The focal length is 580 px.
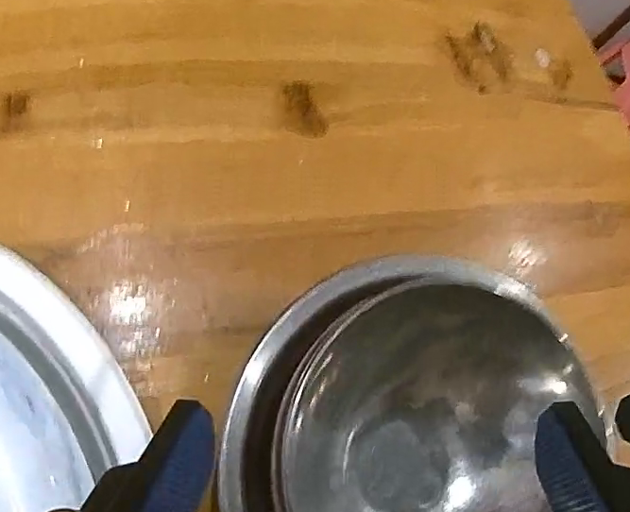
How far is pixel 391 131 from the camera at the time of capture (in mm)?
289

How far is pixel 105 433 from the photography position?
184 mm

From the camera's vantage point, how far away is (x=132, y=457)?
18.4cm

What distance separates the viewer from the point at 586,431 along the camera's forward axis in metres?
0.100

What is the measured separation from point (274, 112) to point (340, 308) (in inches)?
4.88

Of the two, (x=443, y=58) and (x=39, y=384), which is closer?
(x=39, y=384)

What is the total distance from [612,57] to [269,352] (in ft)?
4.397

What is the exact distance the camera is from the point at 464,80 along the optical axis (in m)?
0.320

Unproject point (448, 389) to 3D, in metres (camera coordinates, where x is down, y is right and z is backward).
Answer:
(0.048, 0.047, -0.199)

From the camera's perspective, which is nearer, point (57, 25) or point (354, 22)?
point (57, 25)

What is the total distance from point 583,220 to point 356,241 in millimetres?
145

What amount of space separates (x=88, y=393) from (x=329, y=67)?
199 millimetres

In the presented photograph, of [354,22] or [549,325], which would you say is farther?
[354,22]

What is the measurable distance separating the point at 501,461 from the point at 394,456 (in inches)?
1.56

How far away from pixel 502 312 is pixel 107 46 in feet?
0.714

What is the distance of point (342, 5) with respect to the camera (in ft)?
1.028

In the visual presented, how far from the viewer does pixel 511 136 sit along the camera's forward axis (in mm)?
315

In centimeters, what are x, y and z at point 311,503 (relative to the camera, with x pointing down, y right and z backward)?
(7.2, -0.2, -15.9)

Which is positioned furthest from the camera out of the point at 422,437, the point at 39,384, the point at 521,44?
the point at 521,44

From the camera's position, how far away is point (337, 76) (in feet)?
0.960

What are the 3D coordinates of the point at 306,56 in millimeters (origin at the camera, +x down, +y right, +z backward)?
(-104, -6, -291)

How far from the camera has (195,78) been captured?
267mm

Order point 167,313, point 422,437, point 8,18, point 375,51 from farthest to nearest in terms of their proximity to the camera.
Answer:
point 375,51
point 8,18
point 167,313
point 422,437
